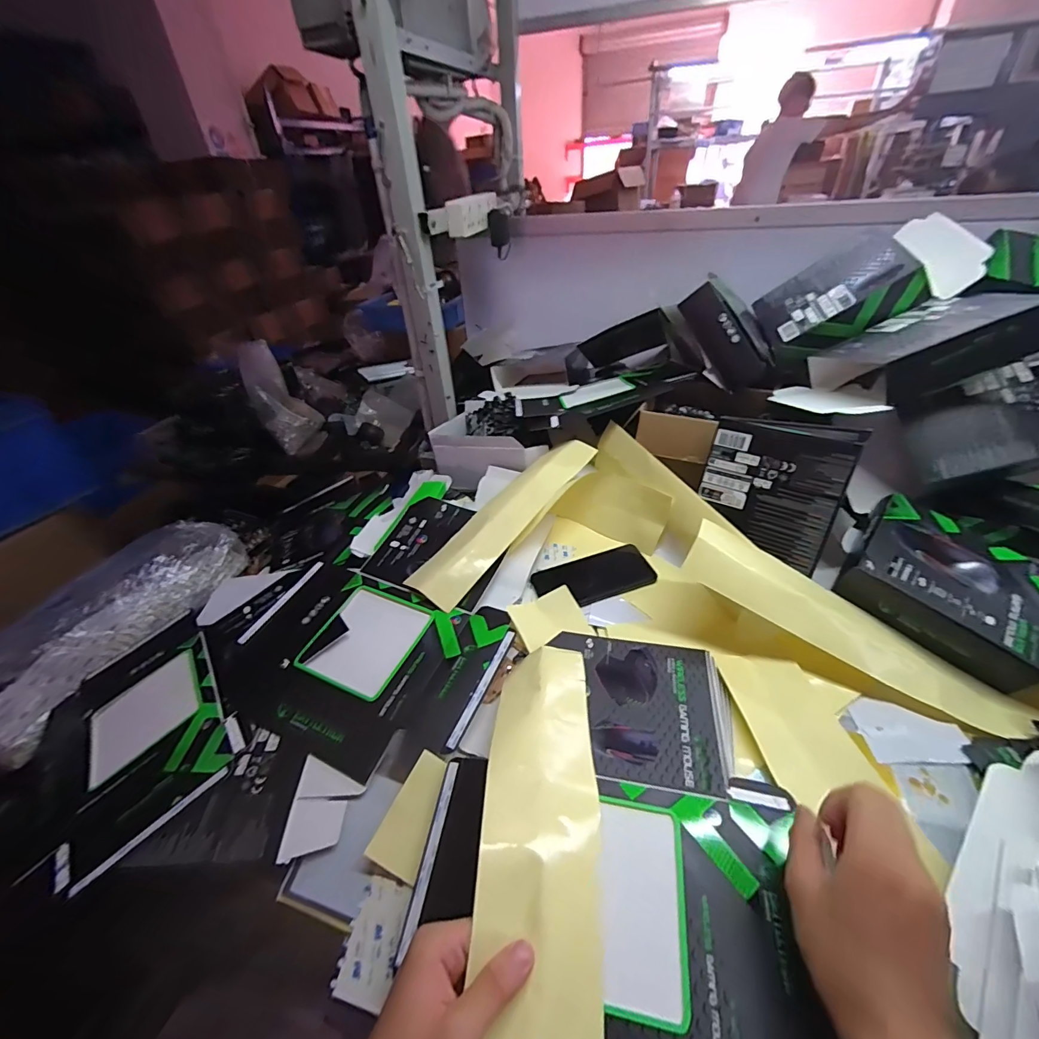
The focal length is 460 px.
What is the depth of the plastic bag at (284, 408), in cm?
91.9
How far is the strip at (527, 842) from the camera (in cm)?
36.1
